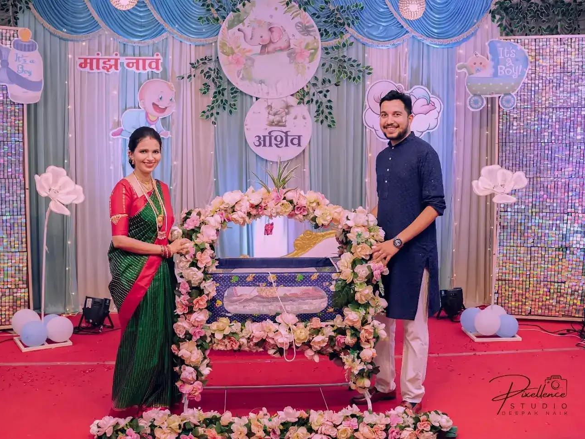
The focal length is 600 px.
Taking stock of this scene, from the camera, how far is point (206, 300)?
2.98 m

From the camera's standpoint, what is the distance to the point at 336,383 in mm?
3685

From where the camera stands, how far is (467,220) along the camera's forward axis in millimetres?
5702

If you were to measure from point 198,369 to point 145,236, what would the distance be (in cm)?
74

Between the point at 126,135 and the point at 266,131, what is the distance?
1.27 metres

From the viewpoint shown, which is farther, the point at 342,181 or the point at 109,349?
the point at 342,181

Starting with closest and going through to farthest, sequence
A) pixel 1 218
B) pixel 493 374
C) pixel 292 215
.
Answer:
1. pixel 292 215
2. pixel 493 374
3. pixel 1 218

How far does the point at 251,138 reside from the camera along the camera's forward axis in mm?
5473

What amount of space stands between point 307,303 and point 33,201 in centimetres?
337

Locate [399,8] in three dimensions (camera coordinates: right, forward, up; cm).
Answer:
(97, 538, 190)

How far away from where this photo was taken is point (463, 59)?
5566 mm

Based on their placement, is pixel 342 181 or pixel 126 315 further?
pixel 342 181

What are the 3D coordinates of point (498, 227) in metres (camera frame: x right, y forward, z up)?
(1.80, 5.20, -0.07)

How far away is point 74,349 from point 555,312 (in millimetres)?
3954

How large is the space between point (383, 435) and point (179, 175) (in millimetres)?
3358

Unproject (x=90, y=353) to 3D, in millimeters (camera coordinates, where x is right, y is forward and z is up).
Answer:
(-1464, 4370, -973)

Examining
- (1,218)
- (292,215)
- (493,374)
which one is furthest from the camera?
(1,218)

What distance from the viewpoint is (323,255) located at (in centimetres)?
509

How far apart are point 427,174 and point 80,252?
11.8ft

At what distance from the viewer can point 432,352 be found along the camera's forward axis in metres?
4.36

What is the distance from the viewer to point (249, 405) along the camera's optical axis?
3.38 meters

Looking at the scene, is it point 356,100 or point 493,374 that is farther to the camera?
point 356,100

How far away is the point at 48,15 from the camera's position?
208 inches
